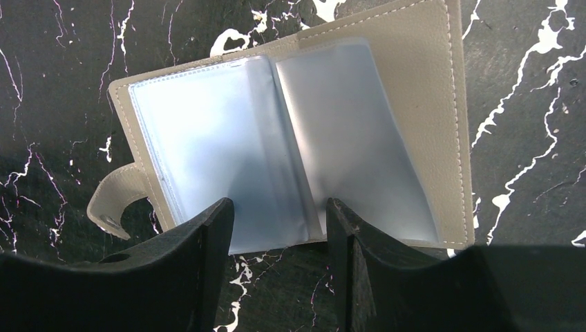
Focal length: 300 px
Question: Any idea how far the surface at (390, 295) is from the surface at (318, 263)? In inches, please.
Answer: Approx. 5 inches

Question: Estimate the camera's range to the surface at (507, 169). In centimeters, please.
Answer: Approx. 13 centimeters

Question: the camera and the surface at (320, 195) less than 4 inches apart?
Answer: No

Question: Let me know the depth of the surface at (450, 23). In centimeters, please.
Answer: Approx. 12 centimeters

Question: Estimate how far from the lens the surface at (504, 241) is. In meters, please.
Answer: Approx. 0.14 meters

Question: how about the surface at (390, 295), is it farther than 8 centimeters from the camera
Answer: No

